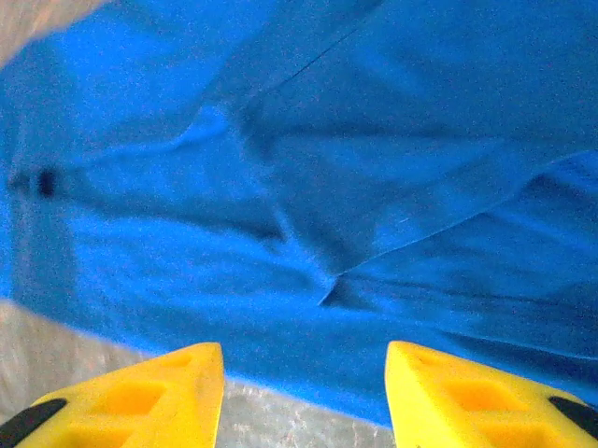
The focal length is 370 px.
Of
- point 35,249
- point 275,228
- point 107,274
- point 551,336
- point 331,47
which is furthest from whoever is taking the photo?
point 35,249

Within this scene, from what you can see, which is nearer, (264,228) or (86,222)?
(264,228)

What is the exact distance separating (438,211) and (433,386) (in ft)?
0.325

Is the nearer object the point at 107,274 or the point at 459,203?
the point at 459,203

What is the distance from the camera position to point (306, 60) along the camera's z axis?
17.6 cm

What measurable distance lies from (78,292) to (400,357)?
316 mm

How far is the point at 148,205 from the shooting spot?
0.256 metres

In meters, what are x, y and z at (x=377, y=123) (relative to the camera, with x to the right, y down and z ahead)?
(0.033, -0.043, 0.161)

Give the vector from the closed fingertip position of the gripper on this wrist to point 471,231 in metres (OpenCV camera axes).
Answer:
(0.070, -0.031, 0.058)

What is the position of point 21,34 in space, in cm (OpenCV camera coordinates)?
(-24.5, -16.3, 31.7)

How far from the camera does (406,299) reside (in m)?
0.166

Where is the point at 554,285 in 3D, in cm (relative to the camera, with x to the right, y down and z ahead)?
(9.6, 2.5, 13.9)

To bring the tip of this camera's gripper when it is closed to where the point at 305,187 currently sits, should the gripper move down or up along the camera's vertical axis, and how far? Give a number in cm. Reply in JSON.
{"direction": "up", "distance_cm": 5.2}

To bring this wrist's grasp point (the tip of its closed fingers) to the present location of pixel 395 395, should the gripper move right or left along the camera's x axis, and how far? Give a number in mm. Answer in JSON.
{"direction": "right", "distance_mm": 22}

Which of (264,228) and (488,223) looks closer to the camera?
(488,223)

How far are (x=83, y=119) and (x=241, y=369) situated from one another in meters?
0.217

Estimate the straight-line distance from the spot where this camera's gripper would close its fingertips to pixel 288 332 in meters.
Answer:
0.115

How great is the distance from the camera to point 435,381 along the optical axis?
0.227 feet

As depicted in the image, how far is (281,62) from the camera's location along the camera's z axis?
0.184m

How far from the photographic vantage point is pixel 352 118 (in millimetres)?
166

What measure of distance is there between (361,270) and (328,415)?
9.6cm

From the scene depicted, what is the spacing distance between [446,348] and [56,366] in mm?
386

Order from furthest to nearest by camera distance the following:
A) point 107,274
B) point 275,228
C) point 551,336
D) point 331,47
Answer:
1. point 107,274
2. point 275,228
3. point 331,47
4. point 551,336

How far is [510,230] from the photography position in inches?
5.63

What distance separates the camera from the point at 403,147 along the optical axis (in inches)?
6.17

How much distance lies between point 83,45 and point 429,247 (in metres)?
0.274

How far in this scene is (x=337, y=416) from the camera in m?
0.205
